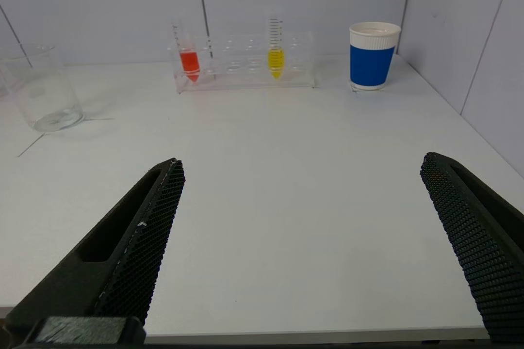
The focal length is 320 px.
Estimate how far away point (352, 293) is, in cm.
23.4
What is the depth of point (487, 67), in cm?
38.6
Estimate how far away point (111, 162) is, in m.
0.381
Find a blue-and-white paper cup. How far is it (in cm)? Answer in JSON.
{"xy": [374, 35], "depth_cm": 45.7}
